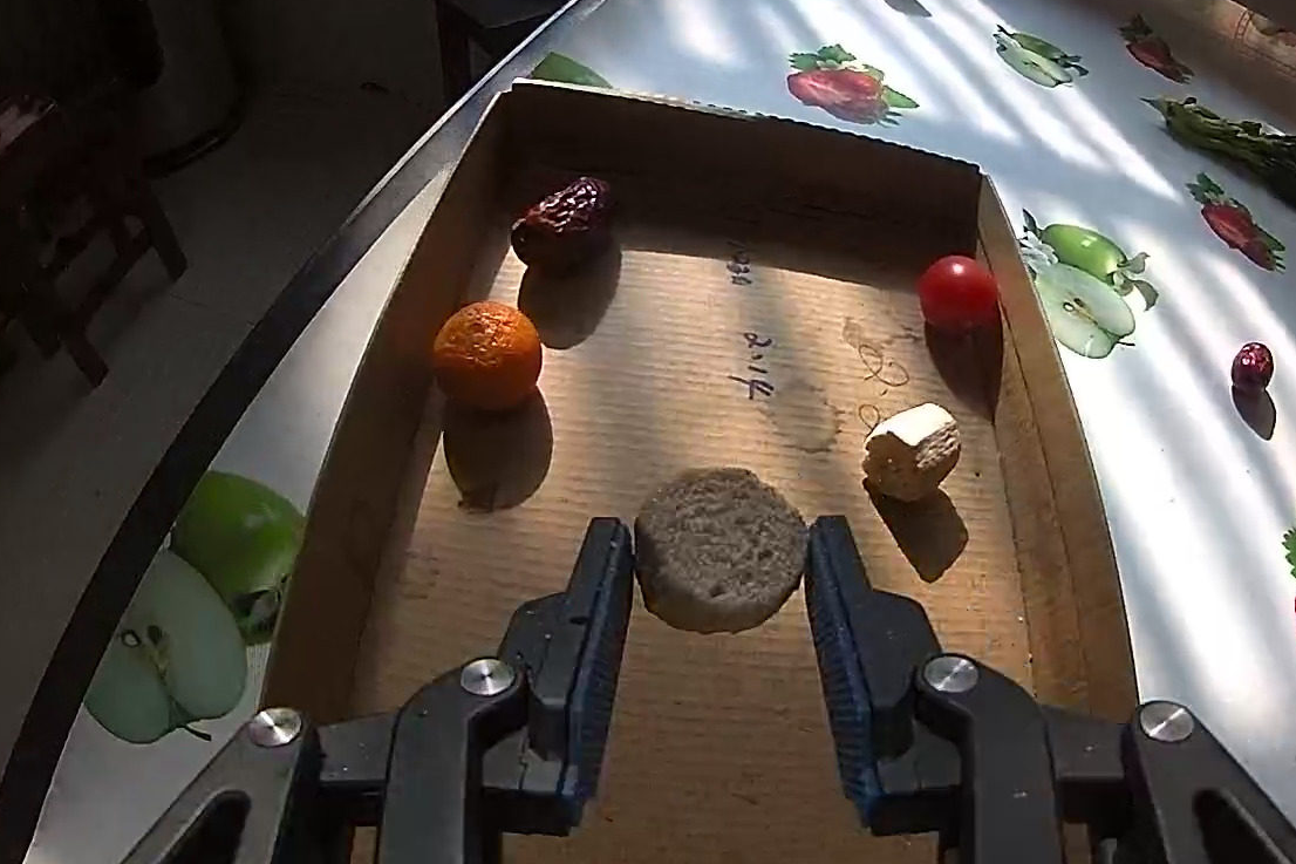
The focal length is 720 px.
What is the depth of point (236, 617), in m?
0.158
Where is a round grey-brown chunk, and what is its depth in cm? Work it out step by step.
Pixel: (720, 549)
Edge pixels: (635, 555), (806, 546)
Size in the image = √((806 - 635)² + (555 - 546)²) = 171 px
Physical size ≈ 2.7 cm
Distance from the camera = focal length · physical size / size in the image = 720 · 2.7 / 171 = 11.4 cm
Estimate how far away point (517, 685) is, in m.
0.077
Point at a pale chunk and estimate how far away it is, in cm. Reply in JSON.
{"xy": [909, 450], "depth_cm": 20.3}
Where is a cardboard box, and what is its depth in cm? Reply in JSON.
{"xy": [1046, 368], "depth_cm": 22.3}
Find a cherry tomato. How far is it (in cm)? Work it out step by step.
Pixel: (957, 292)
Edge pixels: (950, 256), (966, 329)
Size in the image = √((966 - 950)² + (329 - 256)²) = 75 px
Physical size ≈ 2.8 cm
Distance from the camera = focal length · physical size / size in the image = 720 · 2.8 / 75 = 26.9 cm
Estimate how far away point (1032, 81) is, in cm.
43.5
